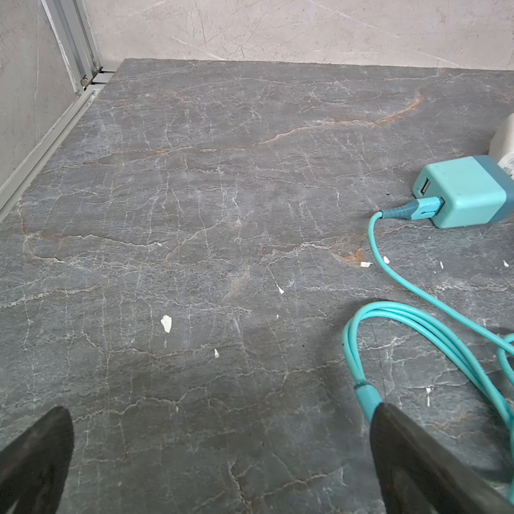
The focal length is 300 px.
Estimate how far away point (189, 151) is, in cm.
27.5
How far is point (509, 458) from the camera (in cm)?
13.4
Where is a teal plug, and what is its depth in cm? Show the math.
Location: (477, 193)
Edges: (461, 157), (474, 224)
Size in pixels = √((474 − 461)² + (224 − 157)²) = 68 px
Actual size ≈ 4.5 cm
Depth = focal length × actual size / size in pixels = 300 × 4.5 / 68 = 19.9 cm
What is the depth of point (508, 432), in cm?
14.0
